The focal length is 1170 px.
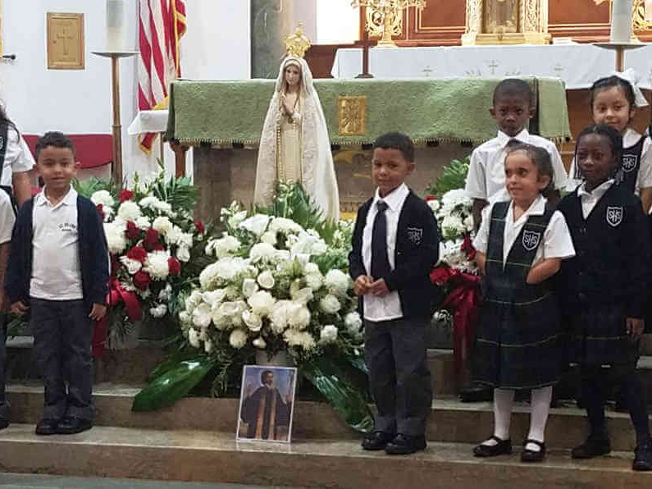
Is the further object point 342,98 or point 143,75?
point 143,75

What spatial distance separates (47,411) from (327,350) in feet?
3.84

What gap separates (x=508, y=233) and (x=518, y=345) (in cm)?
40

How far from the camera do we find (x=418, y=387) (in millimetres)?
4353

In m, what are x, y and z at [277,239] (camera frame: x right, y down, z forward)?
(-0.21, -0.02, 5.09)

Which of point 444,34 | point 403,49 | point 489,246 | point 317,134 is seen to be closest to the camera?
point 489,246

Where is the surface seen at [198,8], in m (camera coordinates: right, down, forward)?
(-1.13, -2.09, 10.34)

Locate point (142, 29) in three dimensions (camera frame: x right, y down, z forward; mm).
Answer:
(-1449, -1692, 9200)

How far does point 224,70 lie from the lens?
1041 cm

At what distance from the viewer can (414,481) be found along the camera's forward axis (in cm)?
435

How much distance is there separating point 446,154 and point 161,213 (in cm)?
188

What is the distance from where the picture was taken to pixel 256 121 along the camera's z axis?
21.0 feet

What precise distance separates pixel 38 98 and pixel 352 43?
276 centimetres

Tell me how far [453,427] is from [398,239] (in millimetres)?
837

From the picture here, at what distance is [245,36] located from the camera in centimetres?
1039

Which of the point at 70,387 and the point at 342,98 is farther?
the point at 342,98

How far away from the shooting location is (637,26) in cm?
1007

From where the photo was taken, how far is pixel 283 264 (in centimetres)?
479

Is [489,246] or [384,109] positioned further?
[384,109]

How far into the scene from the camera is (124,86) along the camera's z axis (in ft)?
32.3

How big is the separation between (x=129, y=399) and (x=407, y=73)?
14.0 feet

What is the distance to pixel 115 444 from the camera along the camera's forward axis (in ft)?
15.1

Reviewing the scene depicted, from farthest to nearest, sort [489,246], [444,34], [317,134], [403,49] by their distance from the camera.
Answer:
1. [444,34]
2. [403,49]
3. [317,134]
4. [489,246]
